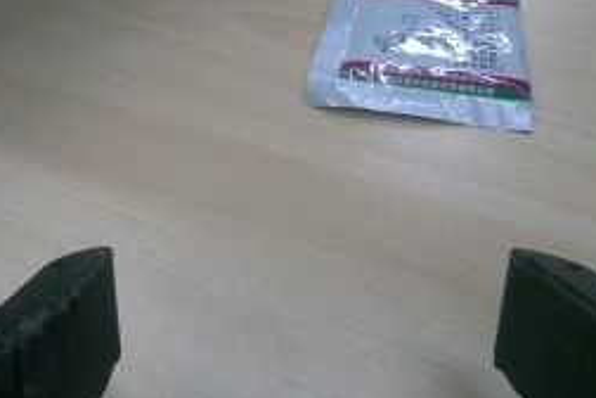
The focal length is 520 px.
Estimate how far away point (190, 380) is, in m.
0.117
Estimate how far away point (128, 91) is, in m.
0.179
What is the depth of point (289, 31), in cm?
19.3
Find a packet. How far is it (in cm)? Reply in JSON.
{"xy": [422, 43], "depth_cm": 16.9}
